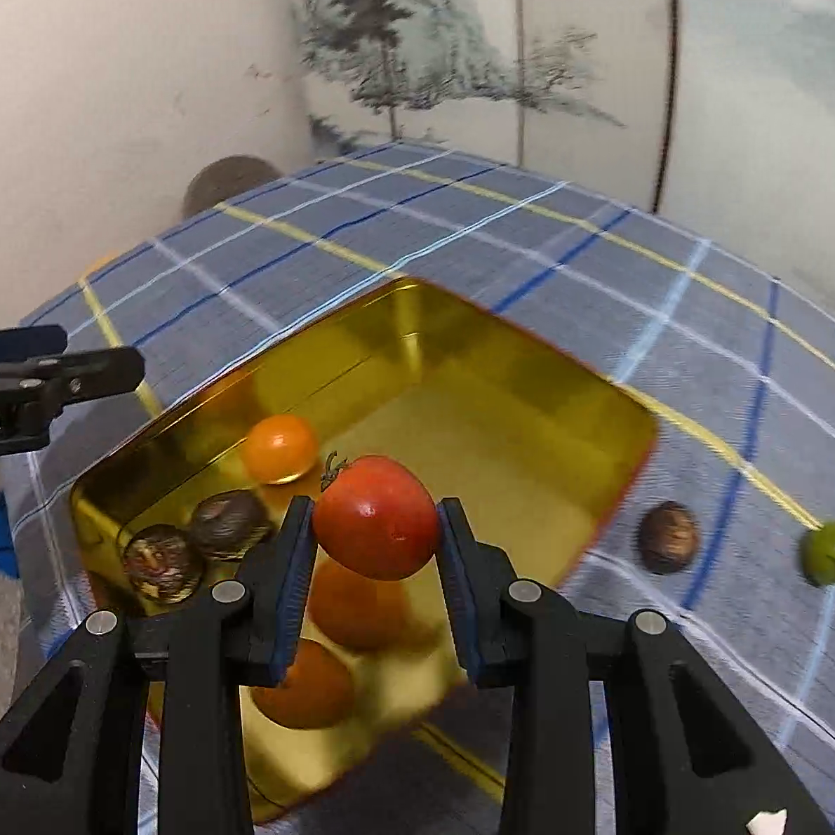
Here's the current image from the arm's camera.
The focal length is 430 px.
> To make space for a caption beside the red tomato at pixel <375, 519>, away from the small dark brown fruit at pixel <666, 529>, should the image be padded on the left or right edge?
left
> As the camera sees it, on which side, right or left, is the red tomato at pixel <375, 519> free to be touched without a sideways swipe also catching the small dark brown fruit at pixel <666, 529>?
left
> If two balls were rolled at equal speed straight from the camera, one to the small dark brown fruit at pixel <666, 529> and one to the red tomato at pixel <375, 519>, which object would be hit first, the red tomato at pixel <375, 519> or the small dark brown fruit at pixel <666, 529>?
the red tomato
> If someone wrongly assumed the red tomato at pixel <375, 519> and the small dark brown fruit at pixel <666, 529> were equally far from the camera, would they underestimate or overestimate how big the red tomato at pixel <375, 519> is compared with the small dark brown fruit at pixel <666, 529>?
overestimate
